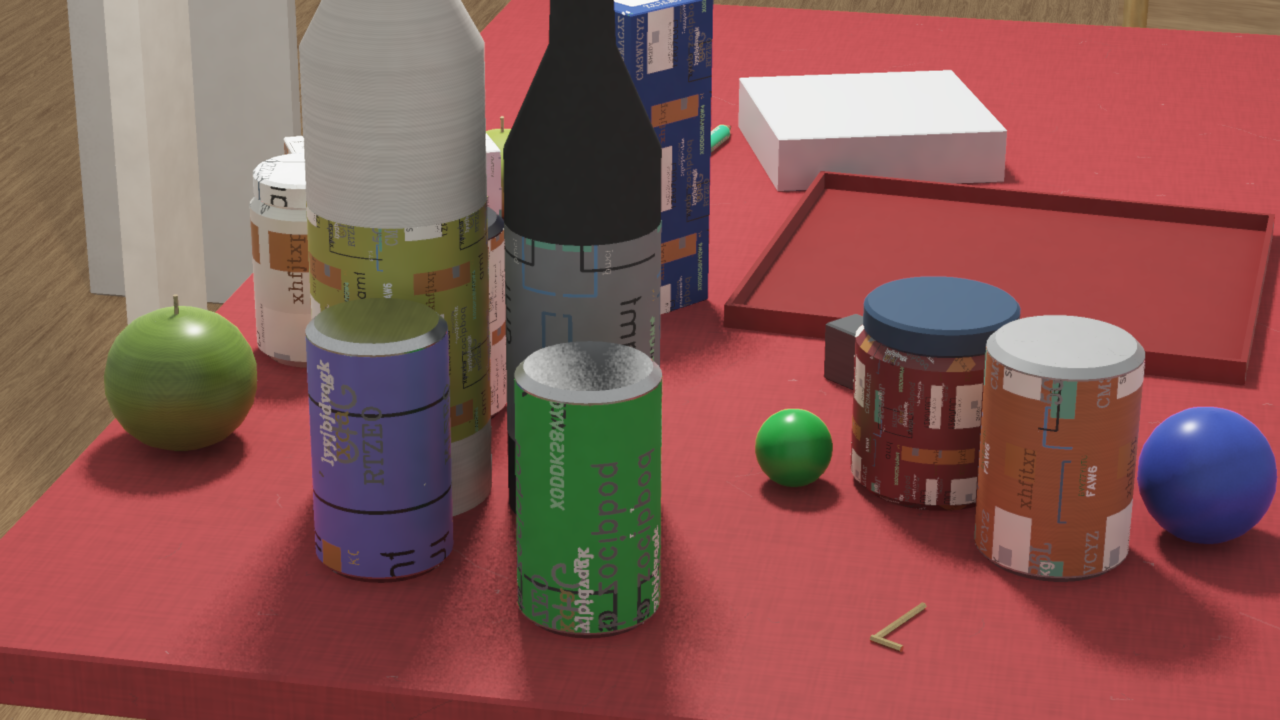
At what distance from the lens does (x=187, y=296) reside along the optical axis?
2846 mm

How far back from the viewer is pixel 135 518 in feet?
4.21

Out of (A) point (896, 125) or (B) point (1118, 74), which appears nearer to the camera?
(A) point (896, 125)

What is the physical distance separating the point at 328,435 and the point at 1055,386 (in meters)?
0.34

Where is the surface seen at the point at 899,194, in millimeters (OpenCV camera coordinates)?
(175, -111, 1737)

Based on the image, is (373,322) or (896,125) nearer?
(373,322)

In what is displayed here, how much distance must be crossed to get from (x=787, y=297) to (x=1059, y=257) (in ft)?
0.62

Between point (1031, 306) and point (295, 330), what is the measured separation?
1.445 ft

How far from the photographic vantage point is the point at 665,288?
60.47 inches

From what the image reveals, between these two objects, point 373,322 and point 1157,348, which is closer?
point 373,322

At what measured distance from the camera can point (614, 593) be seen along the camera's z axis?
3.806 feet

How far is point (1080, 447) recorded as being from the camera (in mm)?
1194

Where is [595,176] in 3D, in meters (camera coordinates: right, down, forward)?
(-0.021, -0.085, 1.201)

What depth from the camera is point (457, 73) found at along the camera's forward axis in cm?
120.6

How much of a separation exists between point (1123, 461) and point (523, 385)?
0.948 feet

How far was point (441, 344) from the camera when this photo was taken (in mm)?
1192

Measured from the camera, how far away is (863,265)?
1.61 meters

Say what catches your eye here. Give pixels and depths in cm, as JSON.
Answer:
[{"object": "ball", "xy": [1207, 475], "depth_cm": 122.5}]
